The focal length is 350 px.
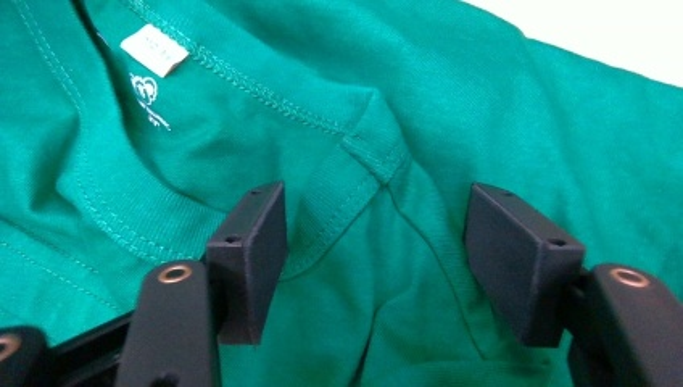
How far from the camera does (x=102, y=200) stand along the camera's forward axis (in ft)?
0.29

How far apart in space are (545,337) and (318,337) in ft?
0.15

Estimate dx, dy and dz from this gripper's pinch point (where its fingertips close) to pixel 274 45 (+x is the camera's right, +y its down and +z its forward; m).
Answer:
(-0.031, -0.055, 0.004)

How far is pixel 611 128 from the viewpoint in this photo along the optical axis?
11.9cm

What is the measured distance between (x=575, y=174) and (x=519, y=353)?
52mm

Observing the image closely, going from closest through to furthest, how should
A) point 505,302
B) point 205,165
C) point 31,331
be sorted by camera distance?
point 31,331
point 505,302
point 205,165

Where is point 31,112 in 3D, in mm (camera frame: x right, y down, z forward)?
(-94, -25, 106)

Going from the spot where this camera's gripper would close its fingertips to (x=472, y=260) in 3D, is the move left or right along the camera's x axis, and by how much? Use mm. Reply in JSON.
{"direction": "right", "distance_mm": 23}

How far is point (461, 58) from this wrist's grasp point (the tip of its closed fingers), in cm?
5.9

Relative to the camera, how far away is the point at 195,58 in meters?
0.10

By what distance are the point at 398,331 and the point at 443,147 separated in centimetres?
4.8

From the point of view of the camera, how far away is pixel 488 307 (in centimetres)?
8.2

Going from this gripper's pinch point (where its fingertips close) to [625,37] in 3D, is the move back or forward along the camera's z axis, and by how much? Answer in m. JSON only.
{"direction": "forward", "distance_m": 0.034}

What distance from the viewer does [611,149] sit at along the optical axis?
4.42 inches

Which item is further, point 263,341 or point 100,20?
point 100,20

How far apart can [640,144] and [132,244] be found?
157mm

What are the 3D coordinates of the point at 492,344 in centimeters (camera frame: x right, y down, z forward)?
(3.5, 3.5, 8.0)

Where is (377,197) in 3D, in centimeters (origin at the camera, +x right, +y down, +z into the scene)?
(0.9, 0.1, 9.0)

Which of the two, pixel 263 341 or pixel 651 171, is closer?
pixel 263 341

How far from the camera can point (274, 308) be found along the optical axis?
0.08 metres

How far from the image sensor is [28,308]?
9.2cm

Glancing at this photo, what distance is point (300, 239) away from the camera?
88 millimetres

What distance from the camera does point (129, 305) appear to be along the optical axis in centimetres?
8.6

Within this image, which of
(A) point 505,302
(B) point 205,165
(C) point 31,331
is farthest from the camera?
(B) point 205,165

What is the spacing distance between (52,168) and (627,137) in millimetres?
181

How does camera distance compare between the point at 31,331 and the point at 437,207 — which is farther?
the point at 437,207

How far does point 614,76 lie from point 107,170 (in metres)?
0.17
